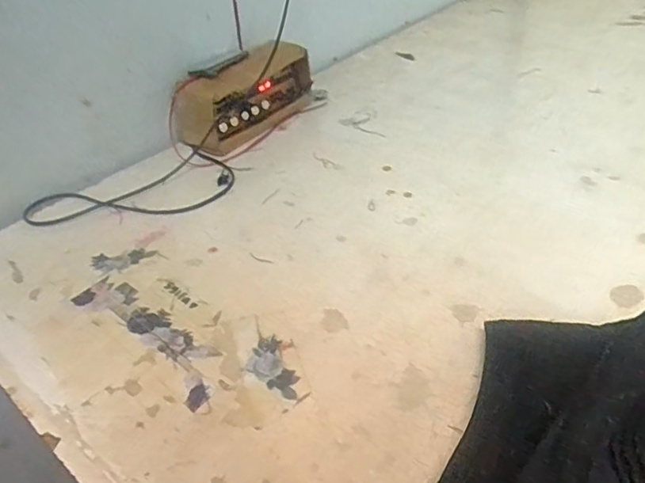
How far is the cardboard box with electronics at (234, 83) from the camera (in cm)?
70.9
